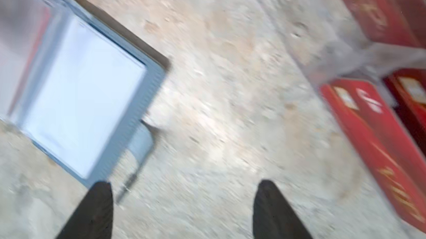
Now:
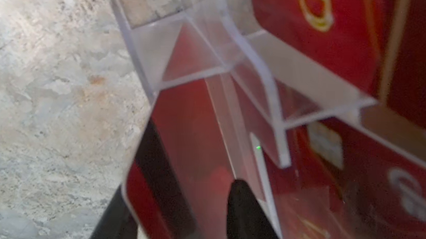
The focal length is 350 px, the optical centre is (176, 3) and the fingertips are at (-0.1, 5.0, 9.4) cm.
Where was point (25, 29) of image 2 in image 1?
[245, 78]
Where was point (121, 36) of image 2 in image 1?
[299, 73]
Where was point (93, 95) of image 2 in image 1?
[290, 118]
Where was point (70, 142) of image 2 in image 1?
[282, 155]
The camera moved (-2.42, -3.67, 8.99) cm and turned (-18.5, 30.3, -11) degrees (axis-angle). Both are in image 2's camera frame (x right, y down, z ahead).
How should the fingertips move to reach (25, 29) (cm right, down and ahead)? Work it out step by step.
Match in image 1: (245, 78)
Lens distortion: small
Corrected for the turn = (245, 78) rotated by (18.5, -30.3, 11) degrees = (49, -44)
Parallax in y = -44 - 29 = -73 px
Pixels from centre = -44 - 3 = -47 px
Depth = (focal length * move down - pixels from centre * move ahead) / parallax = (350 * (-3.67) - (-47) * 8.99) / (-73) = (-1284.5 - (-422.53)) / (-73) = -861.97 / (-73) = 11.8 cm
Right of the camera = (x - centre x) * depth / focal length = (25 - 176) * 11.8 / 350 = -5.1 cm
Down from the camera = (y - centre y) * depth / focal length = (29 - 3) * 11.8 / 350 = 0.9 cm
Offset = (right, down, depth) - fingertips = (-5.1, 0.9, 11.8) - (-0.1, 5.0, 9.4) = (-5.0, -4.1, 2.4) cm
Would the fingertips close on that exact spot? no
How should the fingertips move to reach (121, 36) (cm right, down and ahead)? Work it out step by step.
Match in image 1: (299, 73)
Lens distortion: small
Corrected for the turn = (299, 73) rotated by (18.5, -30.3, 11) degrees = (104, -40)
Parallax in y = -40 - 36 = -76 px
Pixels from centre = -40 - 3 = -43 px
Depth = (focal length * move down - pixels from centre * move ahead) / parallax = (350 * (-3.67) - (-43) * 8.99) / (-76) = (-1284.5 - (-386.57)) / (-76) = -897.93 / (-76) = 11.8 cm
Right of the camera = (x - centre x) * depth / focal length = (121 - 176) * 11.8 / 350 = -1.9 cm
Down from the camera = (y - centre y) * depth / focal length = (36 - 3) * 11.8 / 350 = 1.1 cm
Offset = (right, down, depth) - fingertips = (-1.9, 1.1, 11.8) - (-0.1, 5.0, 9.4) = (-1.8, -3.9, 2.4) cm
Would the fingertips close on that exact spot? no
